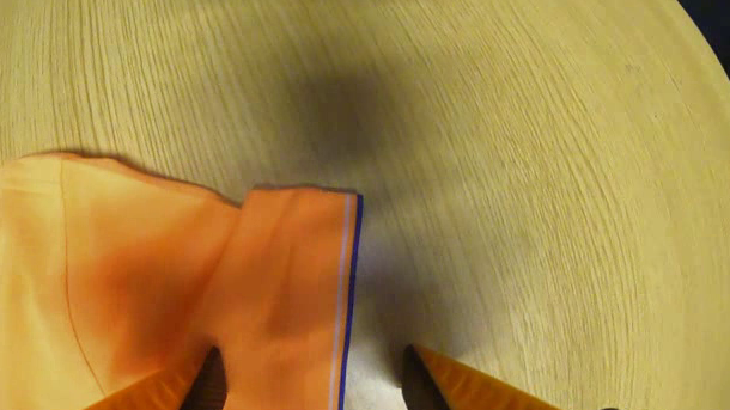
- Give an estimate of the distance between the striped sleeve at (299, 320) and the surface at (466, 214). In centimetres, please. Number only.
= 7.9
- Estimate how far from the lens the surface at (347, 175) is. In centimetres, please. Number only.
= 14.5
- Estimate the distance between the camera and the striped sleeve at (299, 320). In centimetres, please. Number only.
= 13.3
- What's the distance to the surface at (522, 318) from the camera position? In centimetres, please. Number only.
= 14.9
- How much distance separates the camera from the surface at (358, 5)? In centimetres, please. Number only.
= 15.5
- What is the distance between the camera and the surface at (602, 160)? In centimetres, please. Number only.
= 16.3
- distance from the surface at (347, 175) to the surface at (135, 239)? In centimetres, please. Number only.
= 8.8
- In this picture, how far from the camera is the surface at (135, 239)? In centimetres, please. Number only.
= 13.0
